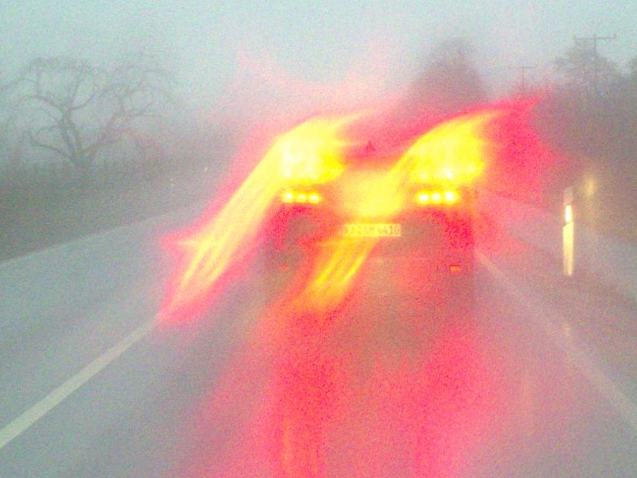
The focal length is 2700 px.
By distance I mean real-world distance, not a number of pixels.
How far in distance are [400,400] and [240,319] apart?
1.43 m

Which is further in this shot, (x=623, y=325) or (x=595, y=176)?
(x=595, y=176)

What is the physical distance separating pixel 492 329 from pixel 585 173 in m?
11.4

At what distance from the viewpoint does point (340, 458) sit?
2138 centimetres

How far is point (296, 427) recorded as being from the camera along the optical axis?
842 inches

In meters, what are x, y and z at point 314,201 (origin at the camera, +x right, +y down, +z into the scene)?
(-0.03, -0.30, 21.40)

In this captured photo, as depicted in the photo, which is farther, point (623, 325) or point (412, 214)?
point (623, 325)

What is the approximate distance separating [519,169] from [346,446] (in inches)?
101

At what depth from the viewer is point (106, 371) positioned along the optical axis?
18091 mm

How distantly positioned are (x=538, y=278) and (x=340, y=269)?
157 centimetres

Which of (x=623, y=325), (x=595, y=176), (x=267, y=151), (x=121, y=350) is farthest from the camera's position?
(x=595, y=176)

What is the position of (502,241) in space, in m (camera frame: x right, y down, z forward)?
(1.46, 0.02, 21.38)

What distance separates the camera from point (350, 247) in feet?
69.7

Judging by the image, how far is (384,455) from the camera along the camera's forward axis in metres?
21.3

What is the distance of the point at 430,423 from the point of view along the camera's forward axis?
2130 centimetres

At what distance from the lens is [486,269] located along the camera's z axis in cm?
2133

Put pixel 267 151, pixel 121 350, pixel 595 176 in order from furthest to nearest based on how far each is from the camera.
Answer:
pixel 595 176 → pixel 267 151 → pixel 121 350

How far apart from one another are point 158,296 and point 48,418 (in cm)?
634

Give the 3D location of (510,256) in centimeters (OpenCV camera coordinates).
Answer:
(152, 14, 2145)

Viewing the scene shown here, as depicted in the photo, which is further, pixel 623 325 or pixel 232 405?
pixel 623 325

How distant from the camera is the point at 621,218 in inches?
1270

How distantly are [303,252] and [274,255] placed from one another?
235 millimetres

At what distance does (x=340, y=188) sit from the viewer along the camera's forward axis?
2132 centimetres
